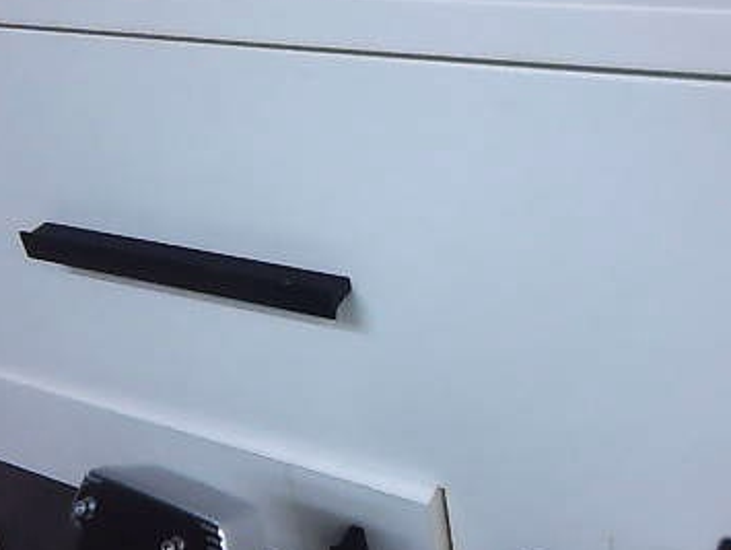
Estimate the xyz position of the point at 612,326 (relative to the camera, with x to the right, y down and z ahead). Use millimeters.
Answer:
(79, 16, 296)

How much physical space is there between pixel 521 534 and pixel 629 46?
21.4 cm

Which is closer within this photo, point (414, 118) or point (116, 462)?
point (414, 118)

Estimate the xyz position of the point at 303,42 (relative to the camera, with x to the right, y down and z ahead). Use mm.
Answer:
(-19, -73, 289)

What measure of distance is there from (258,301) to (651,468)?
152 mm

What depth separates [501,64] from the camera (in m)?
0.262

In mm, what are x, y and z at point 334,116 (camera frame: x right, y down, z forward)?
(-10, -51, 300)

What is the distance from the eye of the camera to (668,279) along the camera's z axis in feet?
0.900

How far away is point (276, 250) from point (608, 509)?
15.5 cm

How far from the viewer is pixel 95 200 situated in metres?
0.381

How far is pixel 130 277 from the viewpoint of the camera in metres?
0.378

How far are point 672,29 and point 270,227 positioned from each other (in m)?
0.165

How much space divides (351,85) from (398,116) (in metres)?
0.018

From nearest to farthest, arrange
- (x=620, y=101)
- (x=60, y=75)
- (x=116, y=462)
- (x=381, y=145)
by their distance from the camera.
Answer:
(x=620, y=101) < (x=381, y=145) < (x=60, y=75) < (x=116, y=462)

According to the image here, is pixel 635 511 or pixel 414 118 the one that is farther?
pixel 635 511

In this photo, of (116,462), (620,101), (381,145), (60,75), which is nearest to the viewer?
(620,101)

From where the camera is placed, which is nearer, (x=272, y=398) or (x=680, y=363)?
(x=680, y=363)

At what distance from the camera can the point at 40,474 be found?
0.536m

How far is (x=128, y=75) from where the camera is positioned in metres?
0.333

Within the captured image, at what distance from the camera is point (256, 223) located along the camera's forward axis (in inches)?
13.64

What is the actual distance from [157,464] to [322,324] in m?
0.156

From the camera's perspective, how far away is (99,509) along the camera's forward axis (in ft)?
1.107

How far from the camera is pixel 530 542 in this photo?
0.379m
